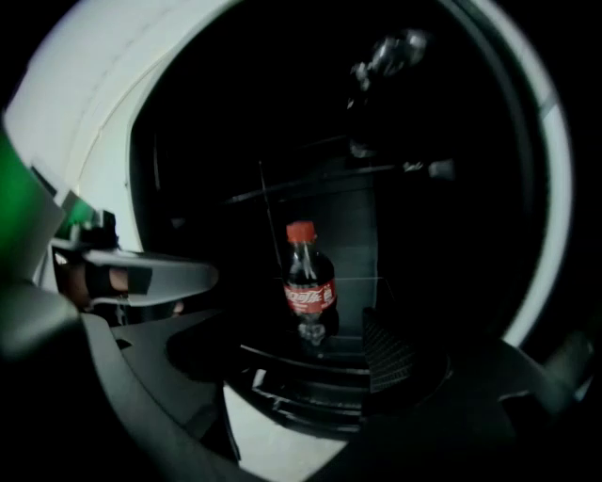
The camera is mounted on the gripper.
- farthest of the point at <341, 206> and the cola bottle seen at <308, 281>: point at <341, 206>
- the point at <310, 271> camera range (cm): 15
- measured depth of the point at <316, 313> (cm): 15
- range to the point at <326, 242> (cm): 35
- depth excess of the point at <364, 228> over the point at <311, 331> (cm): 15
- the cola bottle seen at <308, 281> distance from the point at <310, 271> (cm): 1
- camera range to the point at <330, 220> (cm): 33
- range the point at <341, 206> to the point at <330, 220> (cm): 4
